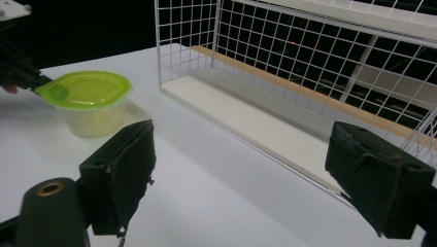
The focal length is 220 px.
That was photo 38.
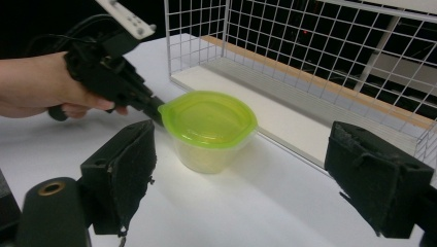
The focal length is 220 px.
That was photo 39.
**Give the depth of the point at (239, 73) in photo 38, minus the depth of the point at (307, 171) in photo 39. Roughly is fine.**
26 centimetres.

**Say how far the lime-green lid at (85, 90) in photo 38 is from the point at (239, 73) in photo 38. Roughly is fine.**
About 34 centimetres.

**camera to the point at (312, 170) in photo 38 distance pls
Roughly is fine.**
About 29 centimetres.

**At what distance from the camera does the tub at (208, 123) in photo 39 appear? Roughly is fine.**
About 27 centimetres.

